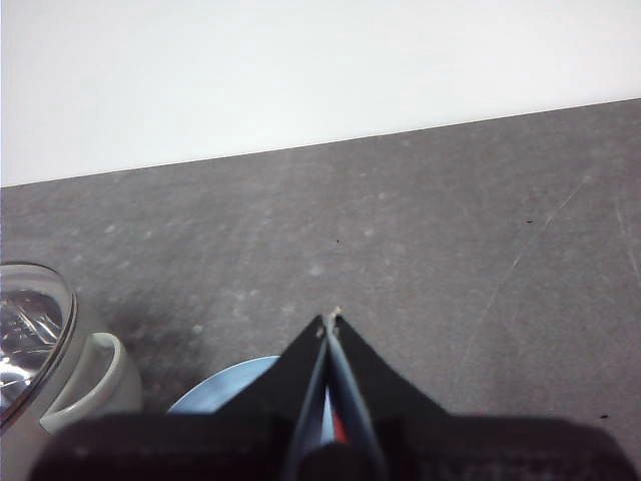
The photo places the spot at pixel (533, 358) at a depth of 383 millimeters.
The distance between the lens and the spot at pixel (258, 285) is 525 millimeters.
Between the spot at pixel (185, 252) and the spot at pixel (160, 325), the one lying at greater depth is the spot at pixel (185, 252).
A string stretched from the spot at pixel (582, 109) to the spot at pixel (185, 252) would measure 633 millimeters.
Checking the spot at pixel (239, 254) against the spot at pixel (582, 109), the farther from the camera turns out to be the spot at pixel (582, 109).
